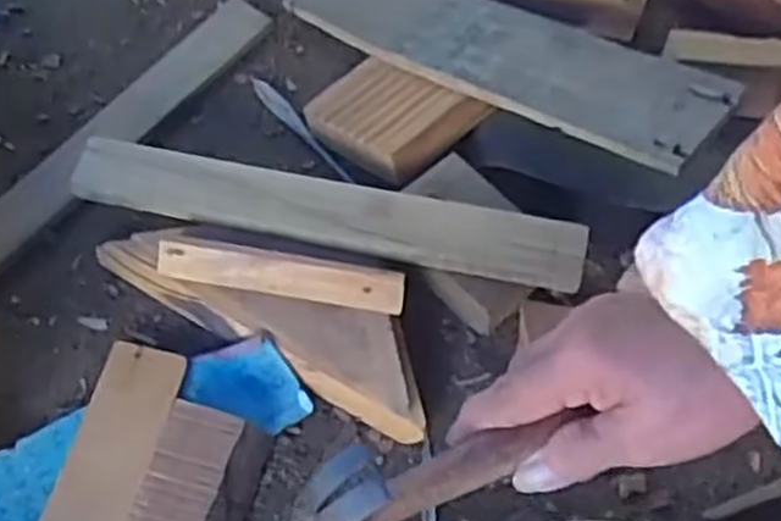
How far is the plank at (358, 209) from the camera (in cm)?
56.6
